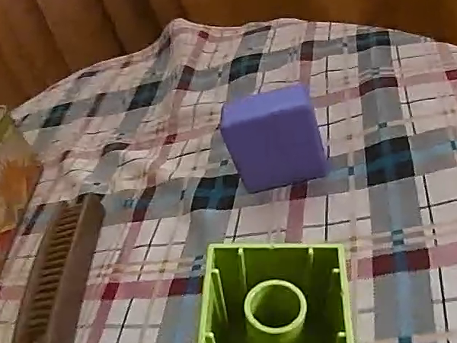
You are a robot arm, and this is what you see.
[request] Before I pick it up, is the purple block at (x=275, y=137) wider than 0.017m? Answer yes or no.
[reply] Yes
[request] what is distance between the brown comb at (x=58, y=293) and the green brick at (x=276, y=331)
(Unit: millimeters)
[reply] About 130mm, straight-line.
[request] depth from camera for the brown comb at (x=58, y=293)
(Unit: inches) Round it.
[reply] Its depth is about 7in.
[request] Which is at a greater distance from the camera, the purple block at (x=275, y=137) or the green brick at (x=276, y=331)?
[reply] The purple block, I'd say.
